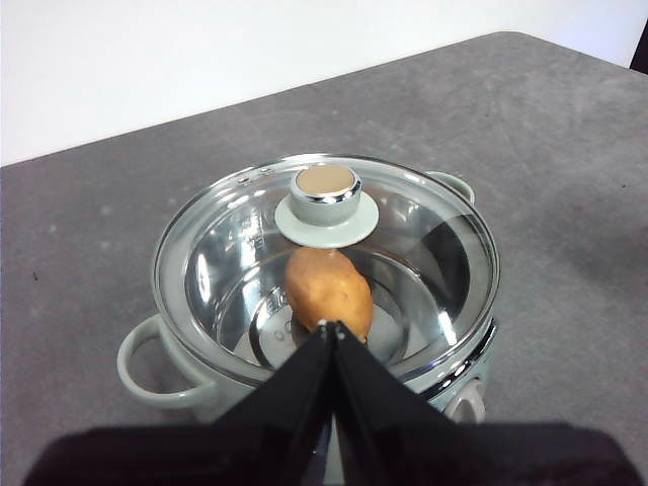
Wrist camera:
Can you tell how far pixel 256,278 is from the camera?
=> Roughly 41.6 centimetres.
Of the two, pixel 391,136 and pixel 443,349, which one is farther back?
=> I'd go with pixel 391,136.
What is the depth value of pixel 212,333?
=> I'd say 28.8 centimetres.
